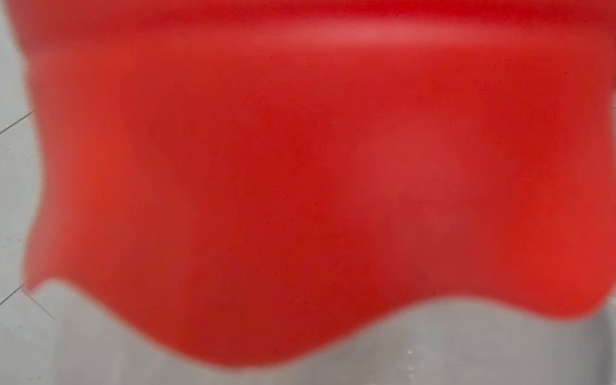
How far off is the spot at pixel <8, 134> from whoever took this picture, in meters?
~0.526 m
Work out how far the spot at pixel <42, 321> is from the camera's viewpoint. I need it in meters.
~0.545 m
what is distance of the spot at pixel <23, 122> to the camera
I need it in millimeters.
~537 mm
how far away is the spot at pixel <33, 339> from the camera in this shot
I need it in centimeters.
~53.7 cm
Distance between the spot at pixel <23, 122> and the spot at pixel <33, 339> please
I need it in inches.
~9.4 in
